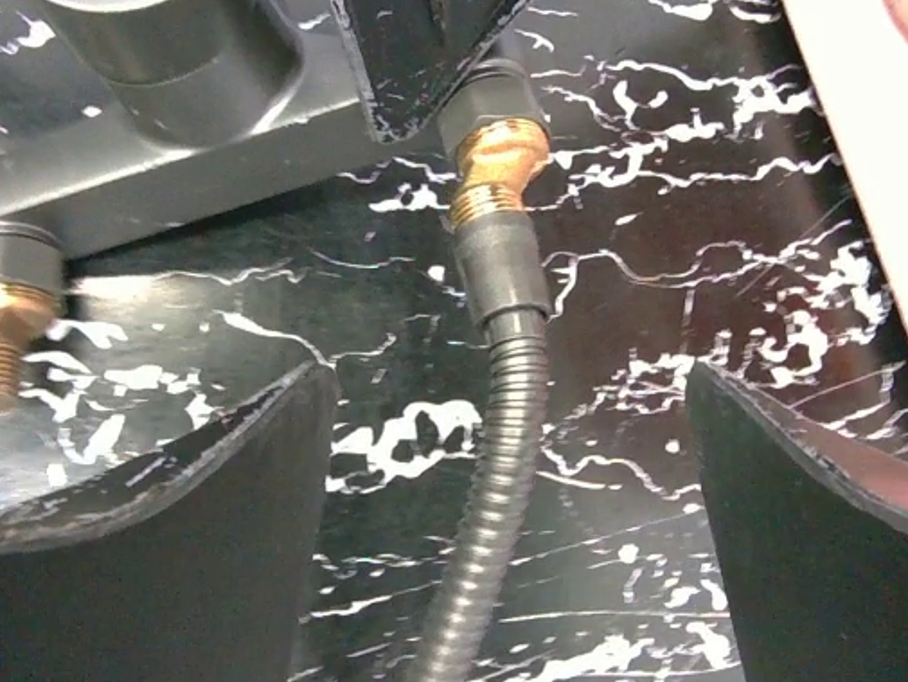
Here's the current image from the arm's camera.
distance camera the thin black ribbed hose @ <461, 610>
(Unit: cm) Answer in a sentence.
The estimated depth of the thin black ribbed hose @ <461, 610> from the camera is 14.9 cm.

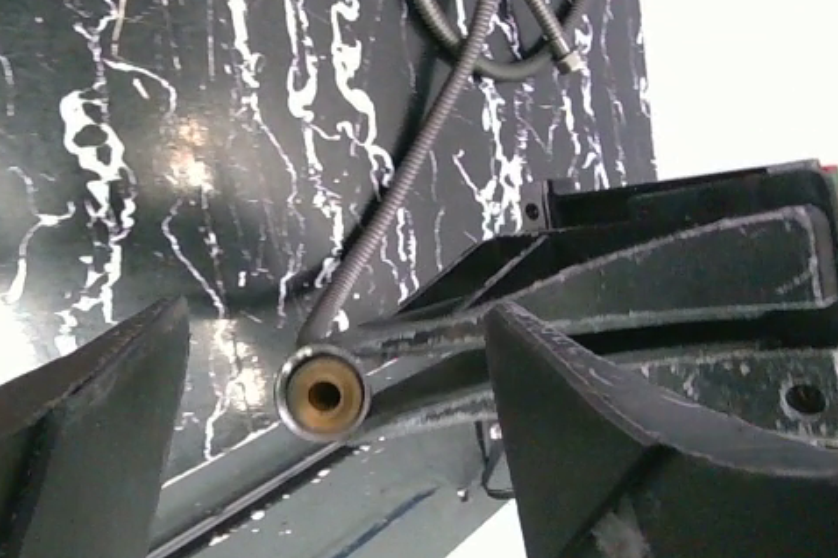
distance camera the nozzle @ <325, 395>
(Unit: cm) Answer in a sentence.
The estimated depth of the nozzle @ <325, 395> from the camera is 16.4 cm.

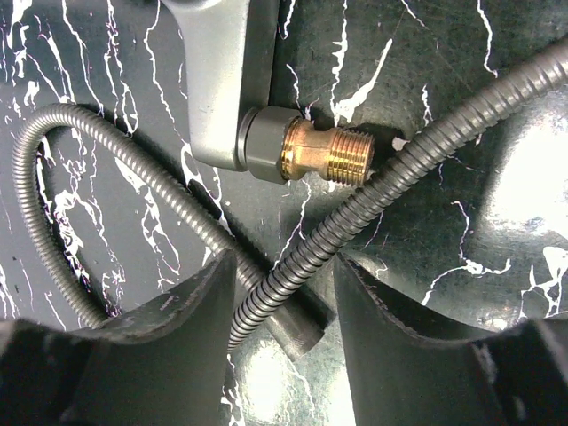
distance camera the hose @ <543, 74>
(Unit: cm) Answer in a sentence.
The estimated depth of the hose @ <543, 74> from the camera is 10.7 cm.

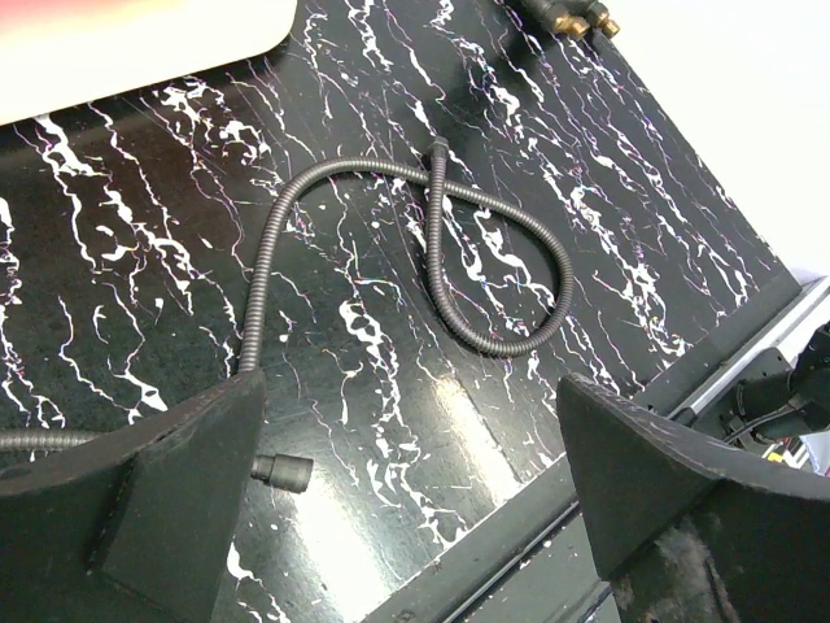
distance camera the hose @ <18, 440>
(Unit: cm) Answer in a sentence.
The estimated depth of the hose @ <18, 440> from the camera is 29.8 cm.

